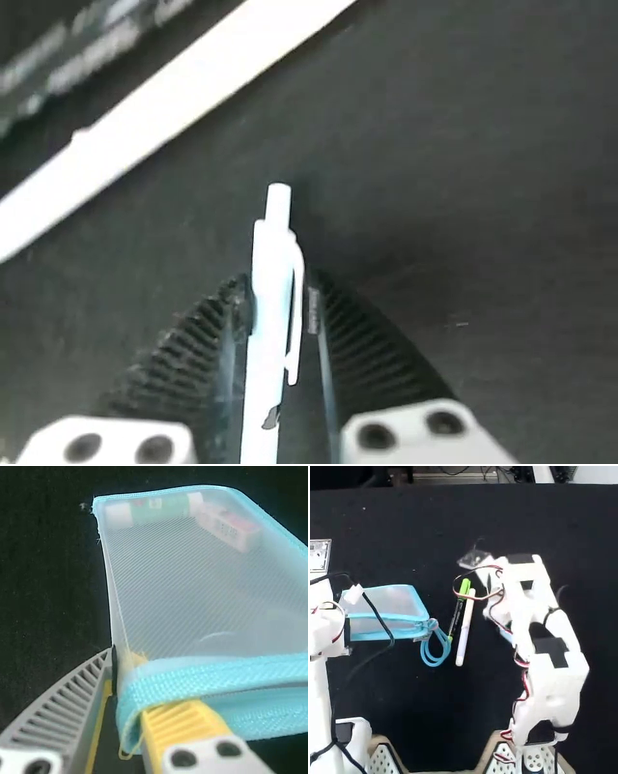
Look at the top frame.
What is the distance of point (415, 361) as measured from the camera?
9.5 centimetres

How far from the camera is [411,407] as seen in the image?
8.3cm

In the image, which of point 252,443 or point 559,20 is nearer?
point 559,20

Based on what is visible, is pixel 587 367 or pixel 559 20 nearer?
pixel 559 20

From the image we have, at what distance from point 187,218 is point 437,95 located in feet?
0.252

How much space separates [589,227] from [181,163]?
0.369 feet

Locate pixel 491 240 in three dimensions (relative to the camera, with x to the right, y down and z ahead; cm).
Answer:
(5.3, 0.4, 12.3)

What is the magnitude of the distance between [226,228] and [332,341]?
0.157 ft

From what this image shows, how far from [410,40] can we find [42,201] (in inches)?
4.24

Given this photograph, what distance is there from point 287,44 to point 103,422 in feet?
0.279

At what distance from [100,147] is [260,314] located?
0.063m

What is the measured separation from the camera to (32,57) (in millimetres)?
108

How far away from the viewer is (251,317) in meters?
0.124

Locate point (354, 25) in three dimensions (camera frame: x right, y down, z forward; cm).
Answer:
(1.2, -4.6, 10.0)

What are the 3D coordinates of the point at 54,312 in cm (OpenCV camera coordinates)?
(-8.6, 2.9, 15.2)

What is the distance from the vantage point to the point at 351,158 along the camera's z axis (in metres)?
0.116

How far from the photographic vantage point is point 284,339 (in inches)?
5.24

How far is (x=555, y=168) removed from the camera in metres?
0.112

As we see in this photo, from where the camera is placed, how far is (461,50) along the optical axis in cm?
10.1

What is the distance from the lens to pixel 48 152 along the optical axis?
0.122 meters
